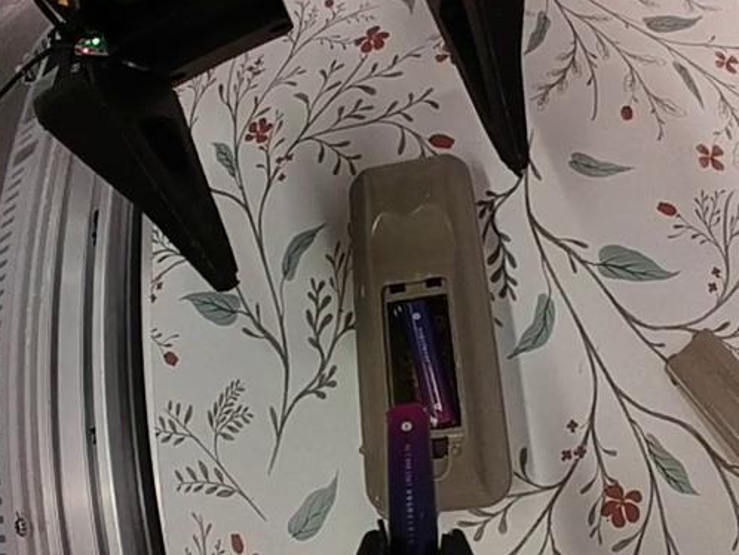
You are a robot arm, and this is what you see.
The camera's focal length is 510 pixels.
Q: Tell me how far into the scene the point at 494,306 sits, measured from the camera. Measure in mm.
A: 184 mm
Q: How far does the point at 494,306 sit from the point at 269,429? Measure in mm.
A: 101 mm
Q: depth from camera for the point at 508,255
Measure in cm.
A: 19.0 cm
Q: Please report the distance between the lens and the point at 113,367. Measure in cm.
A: 23.2 cm
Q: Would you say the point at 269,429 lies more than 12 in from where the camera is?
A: no
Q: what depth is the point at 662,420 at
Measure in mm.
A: 152 mm
